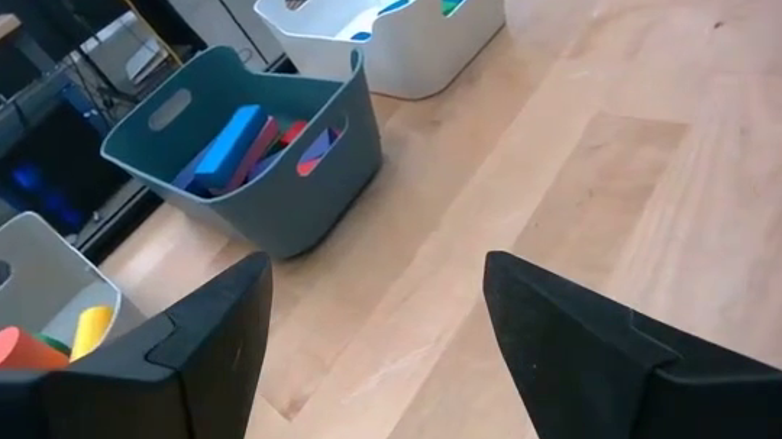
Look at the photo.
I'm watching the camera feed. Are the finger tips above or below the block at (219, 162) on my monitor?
below
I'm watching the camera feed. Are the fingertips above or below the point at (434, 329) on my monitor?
above
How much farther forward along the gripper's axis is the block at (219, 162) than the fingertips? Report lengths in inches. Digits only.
9.2
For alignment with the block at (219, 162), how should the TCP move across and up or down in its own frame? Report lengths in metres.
0.092 left, 0.038 down
